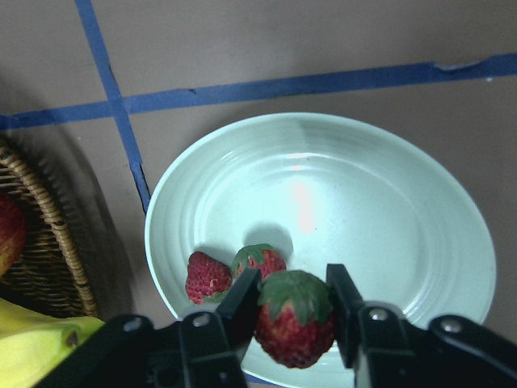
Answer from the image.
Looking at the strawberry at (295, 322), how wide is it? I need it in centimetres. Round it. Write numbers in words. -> Three centimetres
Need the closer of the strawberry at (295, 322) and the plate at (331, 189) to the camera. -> The strawberry
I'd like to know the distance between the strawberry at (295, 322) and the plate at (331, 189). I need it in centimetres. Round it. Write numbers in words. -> Ten centimetres
